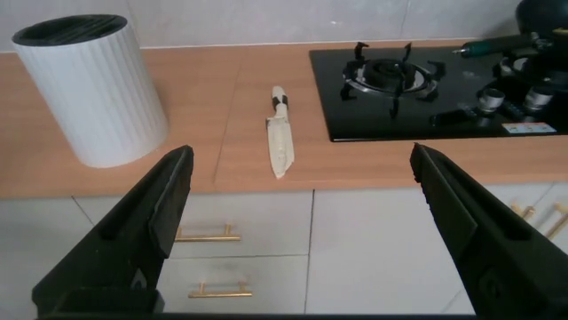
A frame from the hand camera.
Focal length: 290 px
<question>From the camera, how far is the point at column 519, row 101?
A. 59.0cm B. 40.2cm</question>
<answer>A</answer>
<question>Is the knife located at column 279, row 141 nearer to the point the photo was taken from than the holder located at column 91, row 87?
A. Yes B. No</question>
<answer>B</answer>
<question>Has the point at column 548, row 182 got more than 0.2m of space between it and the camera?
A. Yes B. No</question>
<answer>A</answer>
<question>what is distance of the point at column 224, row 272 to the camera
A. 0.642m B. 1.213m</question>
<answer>A</answer>
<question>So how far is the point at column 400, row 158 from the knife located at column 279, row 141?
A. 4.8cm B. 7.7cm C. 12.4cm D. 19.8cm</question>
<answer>D</answer>
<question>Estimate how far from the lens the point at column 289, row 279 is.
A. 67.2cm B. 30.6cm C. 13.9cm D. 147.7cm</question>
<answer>A</answer>
